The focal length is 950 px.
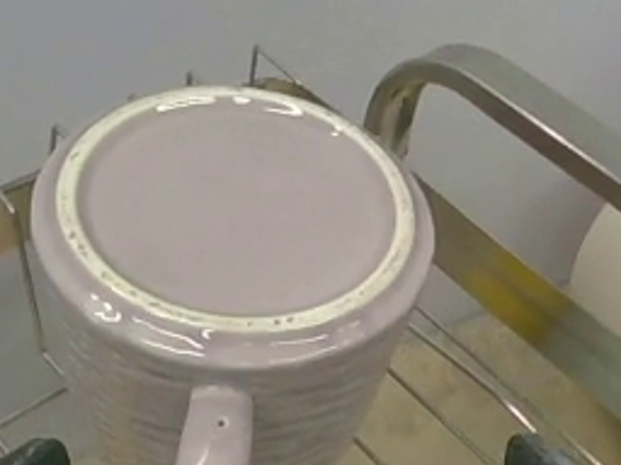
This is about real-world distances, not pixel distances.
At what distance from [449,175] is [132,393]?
453 millimetres

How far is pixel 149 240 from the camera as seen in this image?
22.7 cm

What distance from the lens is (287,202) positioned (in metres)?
0.243

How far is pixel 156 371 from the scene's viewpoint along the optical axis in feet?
0.693

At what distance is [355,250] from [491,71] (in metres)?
0.105

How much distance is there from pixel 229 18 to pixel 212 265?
0.881 ft

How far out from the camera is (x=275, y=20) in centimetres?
48.5

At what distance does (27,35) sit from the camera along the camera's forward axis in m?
0.421

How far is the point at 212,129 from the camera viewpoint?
0.834 ft

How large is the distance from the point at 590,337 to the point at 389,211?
100 mm

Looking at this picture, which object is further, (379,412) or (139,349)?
(379,412)

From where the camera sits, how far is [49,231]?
0.217 m

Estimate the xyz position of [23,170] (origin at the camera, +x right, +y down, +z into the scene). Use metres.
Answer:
(-0.141, -0.030, 0.470)

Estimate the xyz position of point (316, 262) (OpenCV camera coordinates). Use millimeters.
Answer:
(2, 8, 231)

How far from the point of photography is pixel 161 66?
0.469 m

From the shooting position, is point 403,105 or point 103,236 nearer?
point 103,236

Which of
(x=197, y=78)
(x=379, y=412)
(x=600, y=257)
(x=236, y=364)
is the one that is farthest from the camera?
(x=379, y=412)

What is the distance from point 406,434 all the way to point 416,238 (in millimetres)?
486

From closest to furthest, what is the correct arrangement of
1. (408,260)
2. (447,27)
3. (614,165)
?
1. (408,260)
2. (614,165)
3. (447,27)

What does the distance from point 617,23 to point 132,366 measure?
1.648 ft

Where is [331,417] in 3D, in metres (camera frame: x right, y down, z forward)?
(0.005, 0.046, 0.234)

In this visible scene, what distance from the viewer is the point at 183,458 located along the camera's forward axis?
0.203m

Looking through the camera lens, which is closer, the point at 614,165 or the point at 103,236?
the point at 103,236
